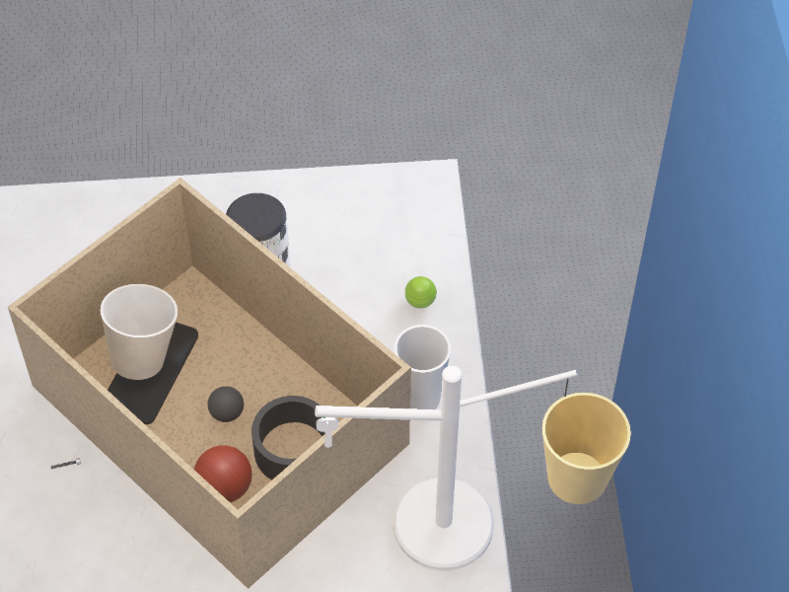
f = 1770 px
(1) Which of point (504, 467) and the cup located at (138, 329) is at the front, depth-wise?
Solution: the cup located at (138, 329)
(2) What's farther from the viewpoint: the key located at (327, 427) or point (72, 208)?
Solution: point (72, 208)
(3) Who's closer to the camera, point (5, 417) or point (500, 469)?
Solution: point (5, 417)
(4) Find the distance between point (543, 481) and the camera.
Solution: 293 cm
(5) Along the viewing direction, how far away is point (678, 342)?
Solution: 235 cm
